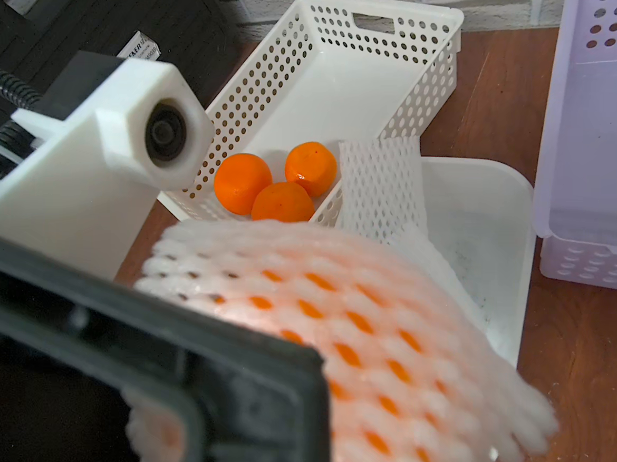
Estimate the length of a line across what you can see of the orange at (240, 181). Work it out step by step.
Physical size ≈ 7.0 cm
Opposite edges: (223, 206), (258, 157)
Size in pixels = √((258 − 223)² + (206 − 157)²) = 60 px
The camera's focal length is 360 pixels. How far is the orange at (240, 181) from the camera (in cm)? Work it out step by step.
Distance from the camera = focal length × physical size / size in pixels = 360 × 7.0 / 60 = 42.0 cm
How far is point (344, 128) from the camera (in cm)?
46.3
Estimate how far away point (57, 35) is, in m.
0.442
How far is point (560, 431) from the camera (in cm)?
26.2
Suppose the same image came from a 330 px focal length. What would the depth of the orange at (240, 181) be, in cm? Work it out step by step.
Distance from the camera = focal length × physical size / size in pixels = 330 × 7.0 / 60 = 38.5 cm
